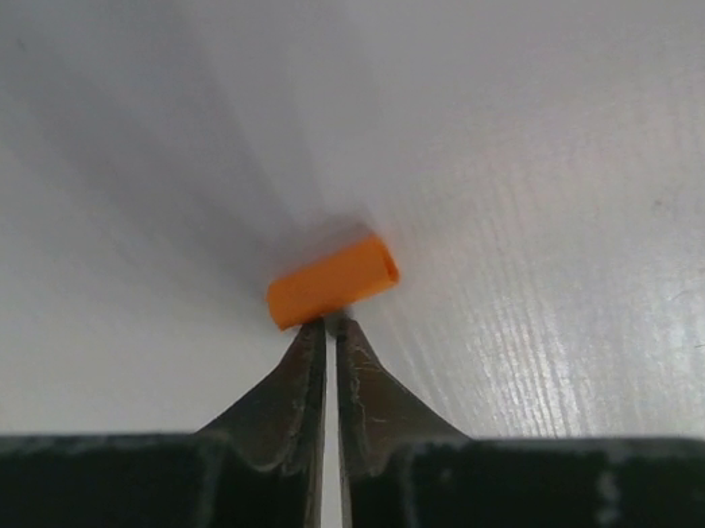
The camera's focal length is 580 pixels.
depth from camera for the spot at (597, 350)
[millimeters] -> ~155 mm.
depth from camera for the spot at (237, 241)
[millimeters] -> ~135 mm.
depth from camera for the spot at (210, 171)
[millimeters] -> ~125 mm.
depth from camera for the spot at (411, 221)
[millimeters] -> ~132 mm.
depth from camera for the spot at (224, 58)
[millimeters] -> ~111 mm.
